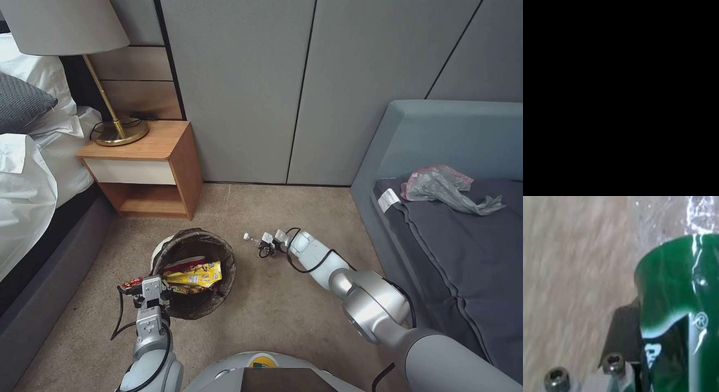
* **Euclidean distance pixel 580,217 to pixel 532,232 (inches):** 1.0
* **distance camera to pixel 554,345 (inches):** 5.7
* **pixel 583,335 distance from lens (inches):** 5.8
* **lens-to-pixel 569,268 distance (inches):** 6.0
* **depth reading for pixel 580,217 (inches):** 6.3
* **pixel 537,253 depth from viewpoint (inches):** 6.1
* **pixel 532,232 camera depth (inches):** 6.2
